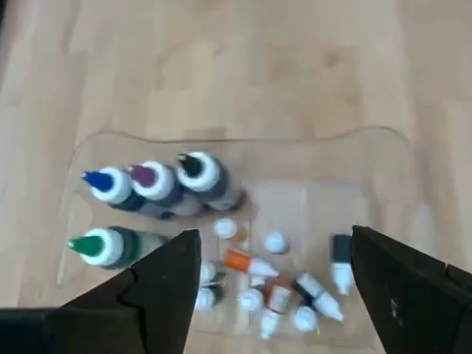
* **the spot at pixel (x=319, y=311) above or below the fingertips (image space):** Below.
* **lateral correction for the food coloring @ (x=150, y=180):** Left.
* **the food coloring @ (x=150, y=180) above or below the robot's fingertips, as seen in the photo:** Above.
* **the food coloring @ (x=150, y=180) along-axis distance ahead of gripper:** 128 mm.
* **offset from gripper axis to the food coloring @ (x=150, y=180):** 80 mm to the left and 27 mm down.
